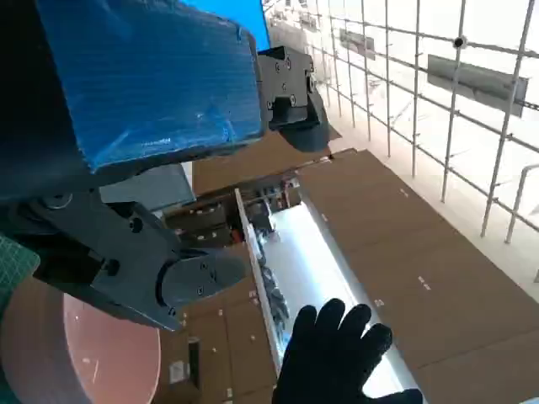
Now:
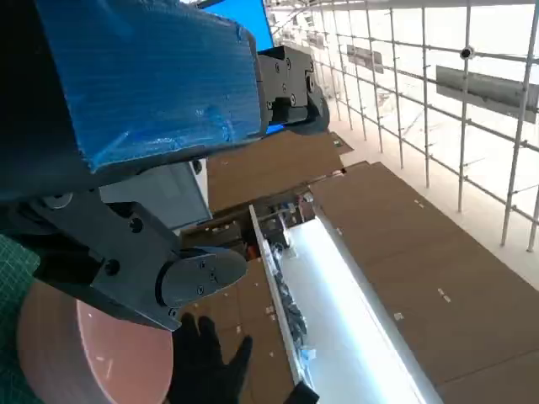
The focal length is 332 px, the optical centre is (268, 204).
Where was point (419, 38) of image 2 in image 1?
[413, 25]
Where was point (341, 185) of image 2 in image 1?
[329, 172]
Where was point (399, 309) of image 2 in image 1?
[380, 296]
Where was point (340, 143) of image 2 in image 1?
[329, 129]
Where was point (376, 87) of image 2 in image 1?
[368, 73]
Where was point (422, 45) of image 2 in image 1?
[415, 32]
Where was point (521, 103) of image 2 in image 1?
[509, 96]
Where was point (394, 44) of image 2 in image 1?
[387, 30]
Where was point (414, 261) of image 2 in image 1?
[397, 249]
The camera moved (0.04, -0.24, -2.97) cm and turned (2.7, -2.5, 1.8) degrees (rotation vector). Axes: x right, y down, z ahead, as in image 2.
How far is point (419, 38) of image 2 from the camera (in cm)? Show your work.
Match in image 1: (413, 25)
Lens distortion: small
With the camera's turn undone = (413, 25) rotated by (-2.7, 2.5, -1.8) degrees = (421, 37)
Shift in x = 421 - 419 = 2 px, too small to triangulate
Estimated depth ≈ 308.1 cm
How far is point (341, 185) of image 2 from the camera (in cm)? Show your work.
Match in image 1: (329, 172)
Lens distortion: small
With the camera's turn undone = (329, 172) rotated by (-2.7, 2.5, -1.8) degrees = (343, 185)
Shift in x = 343 - 341 = 2 px, too small to triangulate
Estimated depth ≈ 338.4 cm
